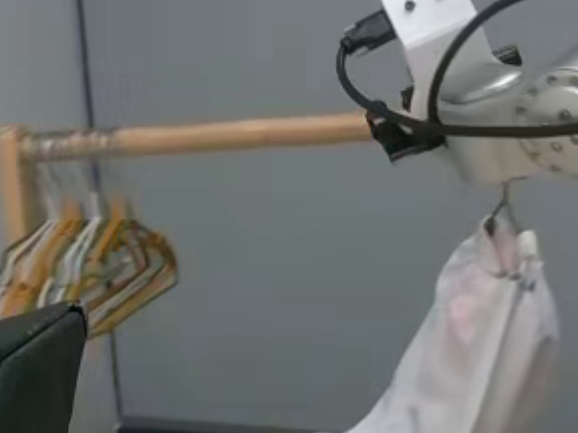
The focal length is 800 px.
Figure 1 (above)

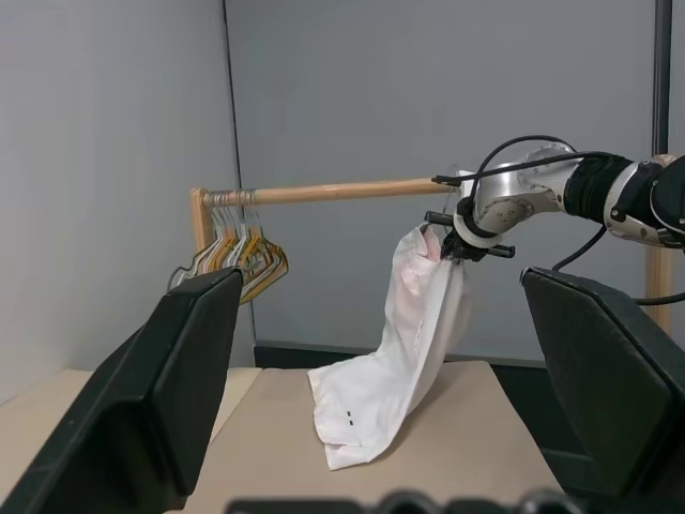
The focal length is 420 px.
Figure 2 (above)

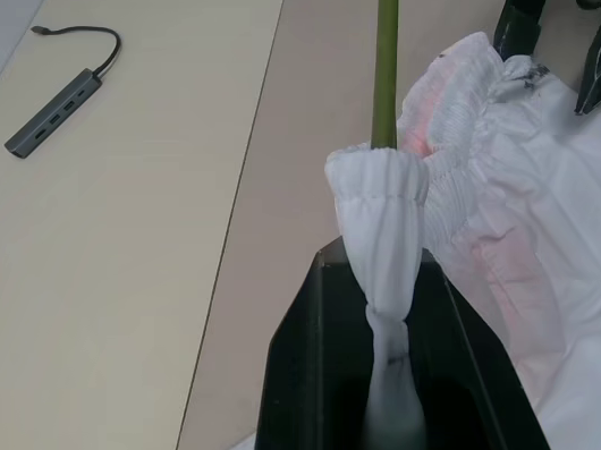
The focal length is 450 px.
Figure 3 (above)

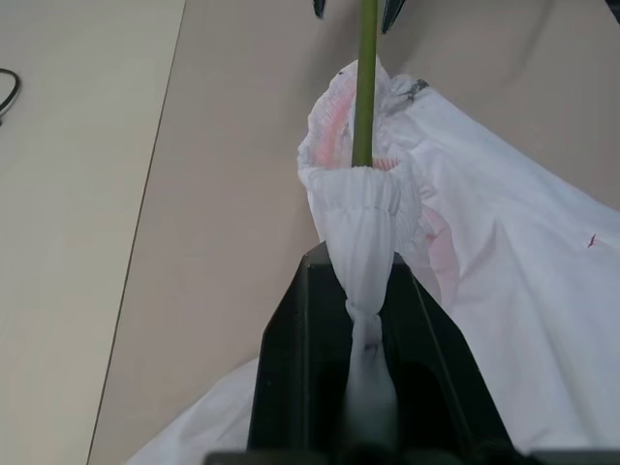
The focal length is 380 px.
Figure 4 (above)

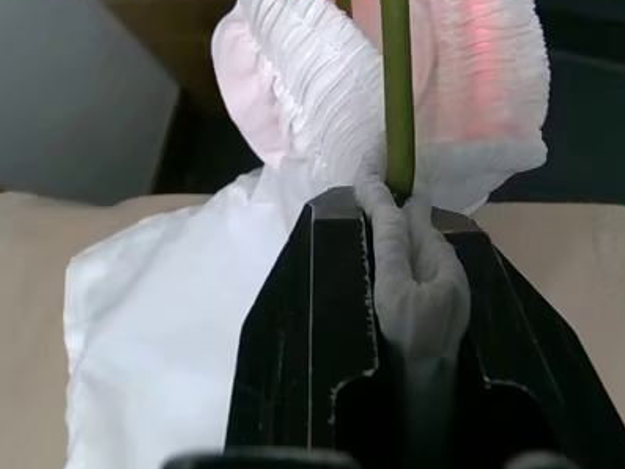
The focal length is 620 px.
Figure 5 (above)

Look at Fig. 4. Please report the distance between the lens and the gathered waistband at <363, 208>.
Looks like 66 mm.
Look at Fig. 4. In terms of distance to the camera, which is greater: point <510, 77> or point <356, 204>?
I'd go with point <510, 77>.
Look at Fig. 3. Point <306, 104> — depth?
344 mm from the camera.
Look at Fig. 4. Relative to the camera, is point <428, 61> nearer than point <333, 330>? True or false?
false
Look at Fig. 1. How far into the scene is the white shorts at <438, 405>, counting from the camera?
The camera is 609 mm from the white shorts at <438, 405>.
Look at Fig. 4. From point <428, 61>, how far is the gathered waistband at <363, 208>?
Approximately 280 mm.
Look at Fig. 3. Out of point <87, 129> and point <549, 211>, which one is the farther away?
Point <87, 129> lies farther out.
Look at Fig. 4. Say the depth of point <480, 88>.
Approximately 274 mm.
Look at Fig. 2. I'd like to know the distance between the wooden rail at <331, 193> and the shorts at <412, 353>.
Roughly 291 mm.
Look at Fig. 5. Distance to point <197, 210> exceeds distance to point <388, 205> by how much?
About 303 mm further away.
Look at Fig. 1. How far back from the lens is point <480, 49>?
Somewhere near 419 mm.
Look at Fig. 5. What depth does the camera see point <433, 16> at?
Close to 131 mm.
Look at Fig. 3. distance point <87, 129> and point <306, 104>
It's about 238 mm.
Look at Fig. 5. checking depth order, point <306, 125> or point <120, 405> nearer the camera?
Point <306, 125> is closest.
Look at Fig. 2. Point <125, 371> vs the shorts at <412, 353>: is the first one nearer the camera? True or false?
true
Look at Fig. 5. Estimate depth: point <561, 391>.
That's 60 mm.
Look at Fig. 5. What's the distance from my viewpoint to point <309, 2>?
It's roughly 119 mm from the lens.
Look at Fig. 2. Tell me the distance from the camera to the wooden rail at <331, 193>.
Roughly 704 mm.
